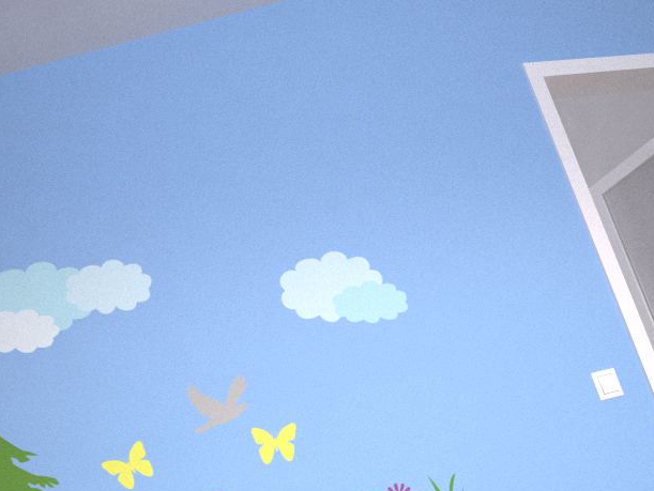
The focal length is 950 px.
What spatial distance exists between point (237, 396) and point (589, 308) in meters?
1.07

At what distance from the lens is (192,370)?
2274 millimetres

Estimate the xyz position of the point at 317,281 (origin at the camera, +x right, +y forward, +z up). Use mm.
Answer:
(-25, 2471, -95)

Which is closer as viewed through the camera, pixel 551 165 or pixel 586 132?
pixel 551 165

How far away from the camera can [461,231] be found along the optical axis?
2.67m

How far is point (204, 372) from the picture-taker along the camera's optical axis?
228 centimetres

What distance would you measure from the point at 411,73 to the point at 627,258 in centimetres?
165

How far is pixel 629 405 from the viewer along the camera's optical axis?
2601 millimetres

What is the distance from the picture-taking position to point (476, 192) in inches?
108

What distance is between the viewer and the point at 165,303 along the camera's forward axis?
2.32 m

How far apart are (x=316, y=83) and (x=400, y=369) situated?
0.86m

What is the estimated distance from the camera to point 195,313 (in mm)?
2335

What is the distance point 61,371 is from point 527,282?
1.28m

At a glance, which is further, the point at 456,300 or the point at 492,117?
the point at 492,117

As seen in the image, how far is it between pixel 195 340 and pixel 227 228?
320 millimetres

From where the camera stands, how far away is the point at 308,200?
2.56m

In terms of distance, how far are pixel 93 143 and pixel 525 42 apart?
1.43 meters

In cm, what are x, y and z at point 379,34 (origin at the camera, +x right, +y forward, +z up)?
(16, 288, 64)

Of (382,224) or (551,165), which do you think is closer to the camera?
(382,224)

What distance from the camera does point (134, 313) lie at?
2.29 m

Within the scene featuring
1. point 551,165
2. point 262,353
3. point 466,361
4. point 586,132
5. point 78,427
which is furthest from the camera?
point 586,132

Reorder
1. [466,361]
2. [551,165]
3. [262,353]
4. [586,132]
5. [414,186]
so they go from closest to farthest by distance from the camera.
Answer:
[262,353] < [466,361] < [414,186] < [551,165] < [586,132]

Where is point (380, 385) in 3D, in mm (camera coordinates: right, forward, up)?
(137, 2402, -357)
